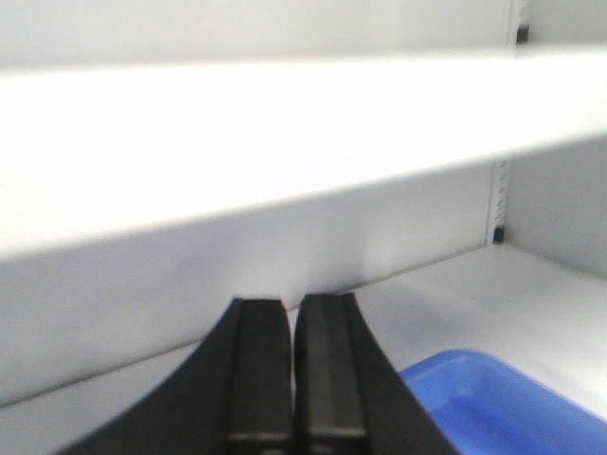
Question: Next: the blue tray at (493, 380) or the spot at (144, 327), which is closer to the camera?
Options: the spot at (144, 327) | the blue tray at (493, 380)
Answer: the blue tray at (493, 380)

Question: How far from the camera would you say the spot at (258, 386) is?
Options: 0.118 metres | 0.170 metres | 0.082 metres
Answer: 0.082 metres

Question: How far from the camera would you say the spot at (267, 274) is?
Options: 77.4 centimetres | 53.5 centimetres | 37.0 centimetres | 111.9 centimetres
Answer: 53.5 centimetres

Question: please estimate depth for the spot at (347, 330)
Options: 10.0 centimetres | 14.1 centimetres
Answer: 10.0 centimetres

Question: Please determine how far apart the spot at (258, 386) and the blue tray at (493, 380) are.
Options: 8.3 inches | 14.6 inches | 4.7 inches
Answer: 14.6 inches

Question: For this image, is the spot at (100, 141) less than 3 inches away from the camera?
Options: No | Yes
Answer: No

